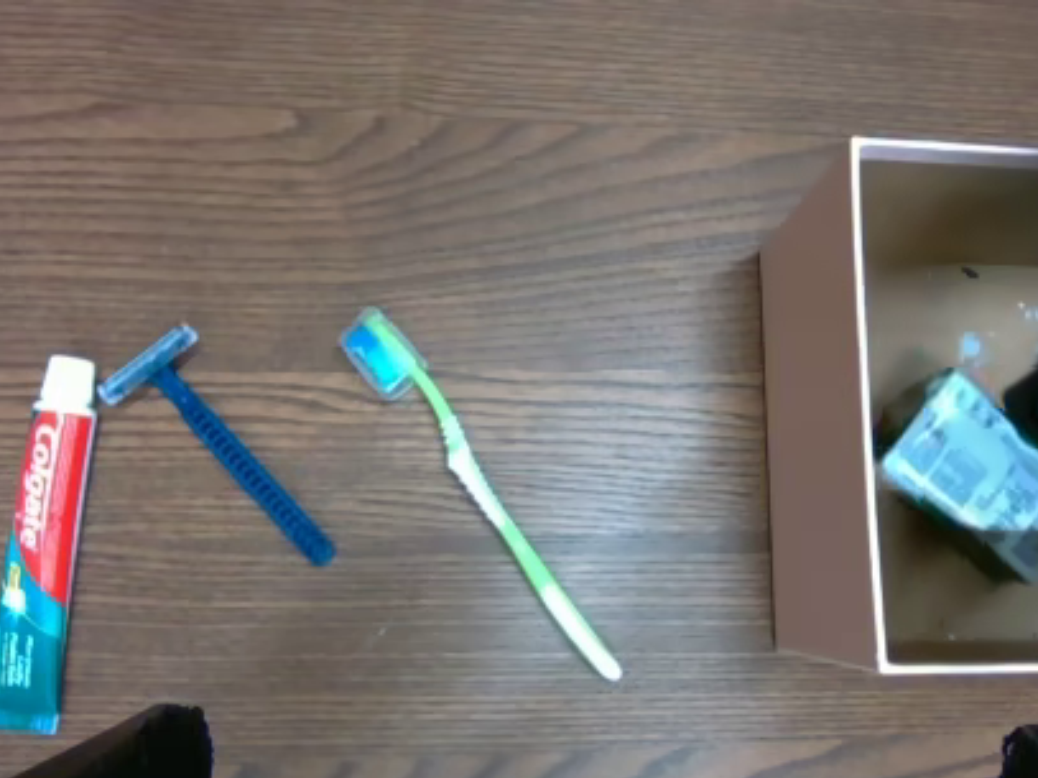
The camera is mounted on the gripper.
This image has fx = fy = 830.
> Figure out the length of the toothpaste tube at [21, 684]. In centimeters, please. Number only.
14.4
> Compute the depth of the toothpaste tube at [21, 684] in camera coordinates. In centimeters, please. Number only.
31.2
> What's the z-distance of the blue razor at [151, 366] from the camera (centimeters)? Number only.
33.3
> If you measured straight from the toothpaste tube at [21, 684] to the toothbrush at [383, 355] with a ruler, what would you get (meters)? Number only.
0.187
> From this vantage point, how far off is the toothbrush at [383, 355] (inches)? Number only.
13.8
